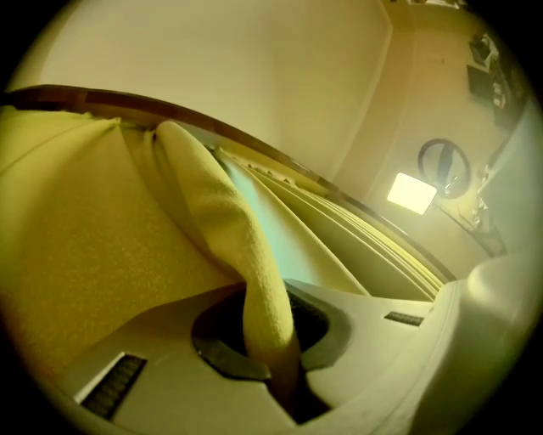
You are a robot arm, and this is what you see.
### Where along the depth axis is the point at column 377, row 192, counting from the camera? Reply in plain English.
The point at column 377, row 192 lies at roughly 4.8 feet from the camera.

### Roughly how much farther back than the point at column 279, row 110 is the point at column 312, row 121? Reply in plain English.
The additional distance from the camera to the point at column 312, row 121, beyond the point at column 279, row 110, is 0.7 feet.

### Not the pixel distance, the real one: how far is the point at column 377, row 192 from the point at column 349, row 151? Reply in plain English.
The point at column 377, row 192 and the point at column 349, row 151 sit about 2.7 feet from each other.

